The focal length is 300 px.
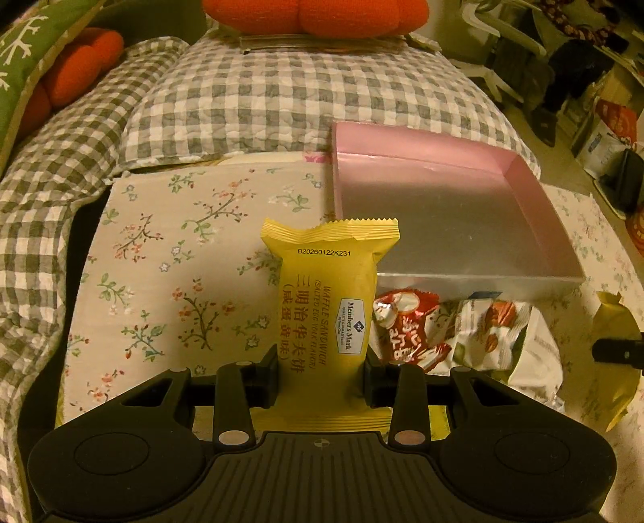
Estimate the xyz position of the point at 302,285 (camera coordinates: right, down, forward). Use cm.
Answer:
(-0.9, 0.3, 13.0)

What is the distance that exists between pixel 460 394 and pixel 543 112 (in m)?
1.858

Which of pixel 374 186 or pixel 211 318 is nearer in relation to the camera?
pixel 211 318

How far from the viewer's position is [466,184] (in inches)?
13.14

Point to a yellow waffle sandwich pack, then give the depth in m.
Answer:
(328, 297), 0.128 m

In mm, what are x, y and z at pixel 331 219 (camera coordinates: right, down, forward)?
(8, -56, 285)

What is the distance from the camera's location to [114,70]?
344 millimetres

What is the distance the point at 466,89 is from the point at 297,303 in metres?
0.436

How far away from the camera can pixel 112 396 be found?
17.9 cm

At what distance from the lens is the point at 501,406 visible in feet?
0.215

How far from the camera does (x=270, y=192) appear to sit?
0.960ft

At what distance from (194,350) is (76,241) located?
16.6cm

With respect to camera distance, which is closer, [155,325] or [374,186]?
[155,325]

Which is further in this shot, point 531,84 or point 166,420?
point 531,84

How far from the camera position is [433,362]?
0.198 meters

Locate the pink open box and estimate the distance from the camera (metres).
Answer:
(434,208), 0.304 metres

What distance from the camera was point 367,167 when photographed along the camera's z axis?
1.082ft

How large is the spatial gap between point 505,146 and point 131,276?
1.596 feet

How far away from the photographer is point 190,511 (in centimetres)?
3.7
